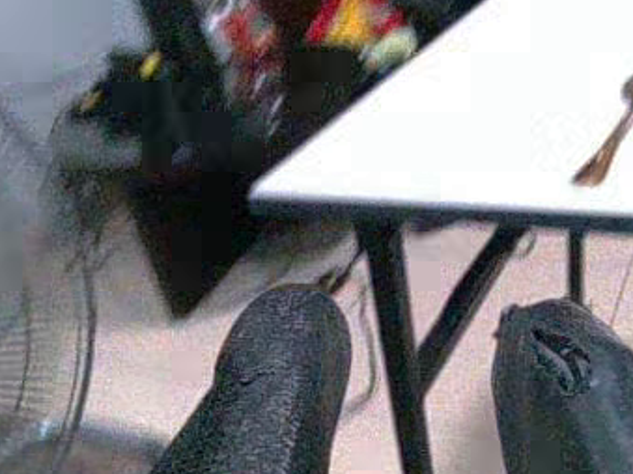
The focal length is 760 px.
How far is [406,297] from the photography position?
0.59m

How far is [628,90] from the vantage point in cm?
50.7

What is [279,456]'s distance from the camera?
0.207 ft

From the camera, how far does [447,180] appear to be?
18.60 inches

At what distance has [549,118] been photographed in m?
0.52

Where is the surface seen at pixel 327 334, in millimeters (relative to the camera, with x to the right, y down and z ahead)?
(1, 11, 85)

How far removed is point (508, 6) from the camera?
31.97 inches

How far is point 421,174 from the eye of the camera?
488 mm

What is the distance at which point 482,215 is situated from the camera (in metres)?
0.44

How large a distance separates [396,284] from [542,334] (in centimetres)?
49.1

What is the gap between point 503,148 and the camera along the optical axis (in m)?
0.49

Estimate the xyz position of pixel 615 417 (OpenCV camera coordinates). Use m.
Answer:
(0.026, 0.016, 0.065)

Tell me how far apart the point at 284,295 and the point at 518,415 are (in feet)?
0.10

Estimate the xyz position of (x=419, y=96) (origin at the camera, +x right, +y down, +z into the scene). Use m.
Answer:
(0.084, -0.114, 0.624)
